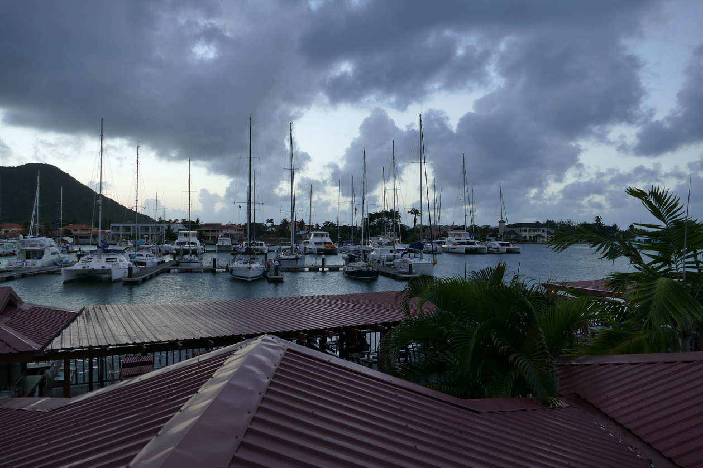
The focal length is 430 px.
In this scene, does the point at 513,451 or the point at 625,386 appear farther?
the point at 625,386

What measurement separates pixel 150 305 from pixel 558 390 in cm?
1388

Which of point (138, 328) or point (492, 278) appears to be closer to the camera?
point (492, 278)

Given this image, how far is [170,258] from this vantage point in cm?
7688

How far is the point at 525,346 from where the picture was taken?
6.72 metres

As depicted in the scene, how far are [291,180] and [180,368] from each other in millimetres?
51551

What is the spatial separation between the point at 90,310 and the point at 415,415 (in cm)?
1367

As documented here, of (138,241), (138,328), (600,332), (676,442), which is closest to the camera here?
(676,442)

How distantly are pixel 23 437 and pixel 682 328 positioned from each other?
8.56m

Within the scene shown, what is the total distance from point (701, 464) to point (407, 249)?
163 feet

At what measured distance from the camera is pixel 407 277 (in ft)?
160

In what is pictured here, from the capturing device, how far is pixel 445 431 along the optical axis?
4.05m

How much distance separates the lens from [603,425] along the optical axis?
546cm

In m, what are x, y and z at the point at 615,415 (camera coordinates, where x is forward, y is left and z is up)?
(5.54, -3.37, -2.32)

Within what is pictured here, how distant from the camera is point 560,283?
8.86 metres

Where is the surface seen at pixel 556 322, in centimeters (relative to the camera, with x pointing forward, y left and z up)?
(711, -338, -146)

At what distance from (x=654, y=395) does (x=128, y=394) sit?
20.6 feet

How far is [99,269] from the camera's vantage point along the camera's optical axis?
45.0 m

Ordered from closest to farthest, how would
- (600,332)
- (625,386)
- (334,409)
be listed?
1. (334,409)
2. (625,386)
3. (600,332)

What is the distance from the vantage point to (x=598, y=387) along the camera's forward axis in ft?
20.4

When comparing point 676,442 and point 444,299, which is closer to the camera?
point 676,442

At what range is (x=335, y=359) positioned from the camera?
516cm

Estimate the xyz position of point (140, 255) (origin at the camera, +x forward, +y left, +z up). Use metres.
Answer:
(56.19, 27.33, -2.75)
